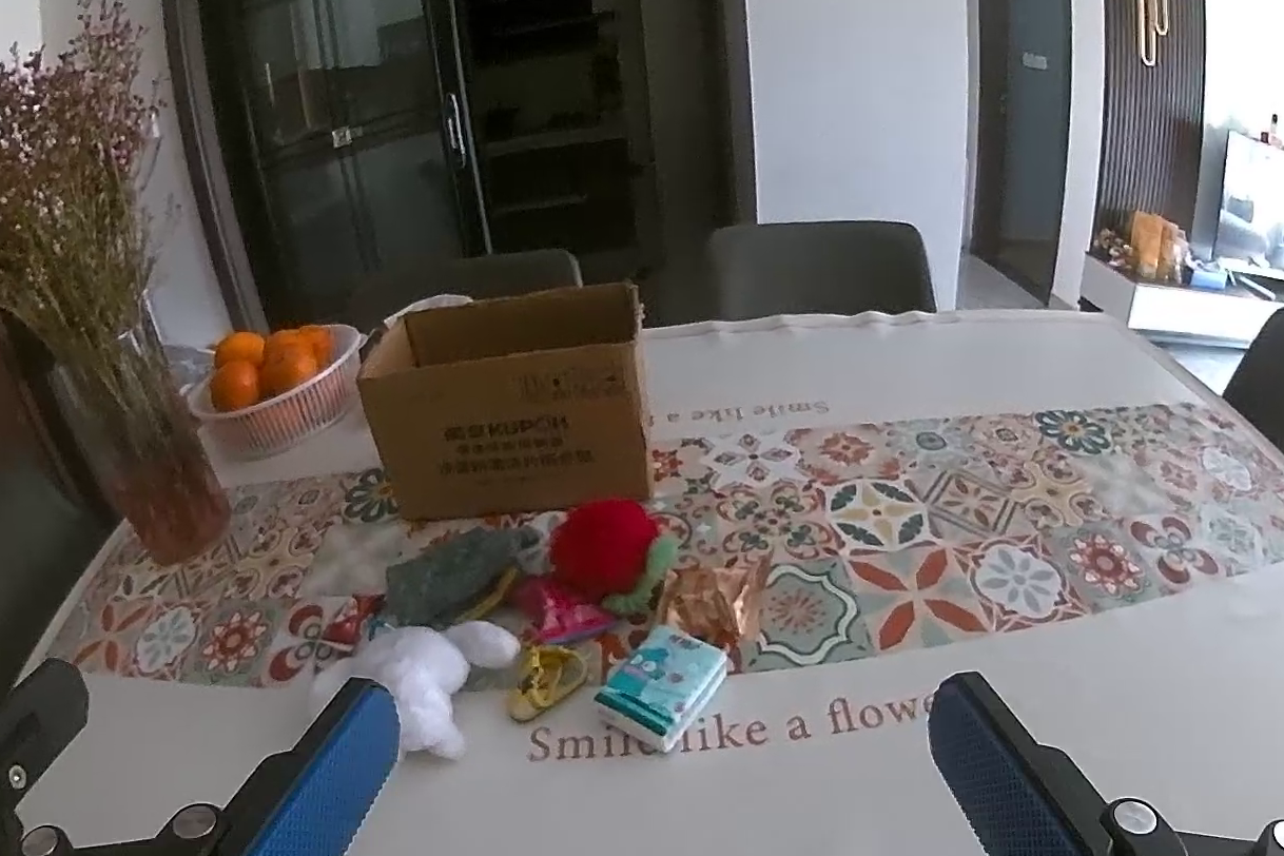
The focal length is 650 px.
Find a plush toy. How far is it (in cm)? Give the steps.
Location: (608, 549)
Opposite edges: (561, 524), (662, 579)
Size in pixels = sqrt((662 - 561)^2 + (579 - 524)^2) = 115 px
Real size: about 8.2 cm
Depth = focal length * real size / size in pixels = 650 * 8.2 / 115 = 46.3 cm
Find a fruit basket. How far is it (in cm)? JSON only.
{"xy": [263, 430], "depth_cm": 68.4}
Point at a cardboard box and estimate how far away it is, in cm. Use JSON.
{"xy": [497, 407], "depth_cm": 50.3}
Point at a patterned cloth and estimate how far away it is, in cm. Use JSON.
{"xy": [918, 530], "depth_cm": 51.1}
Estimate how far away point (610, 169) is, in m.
1.80
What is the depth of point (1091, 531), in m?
0.48
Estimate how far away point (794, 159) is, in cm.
149.1
